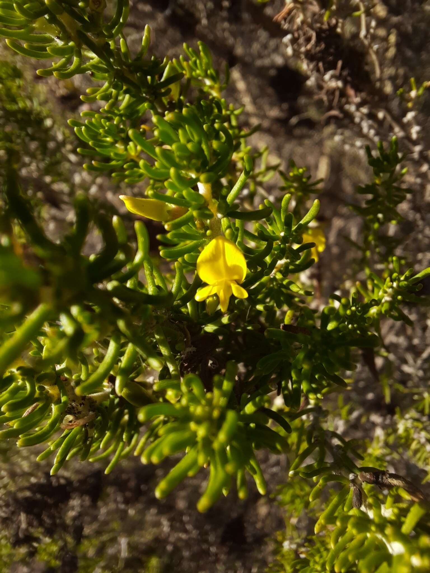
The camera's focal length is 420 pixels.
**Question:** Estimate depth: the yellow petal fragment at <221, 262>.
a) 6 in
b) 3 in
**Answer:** b

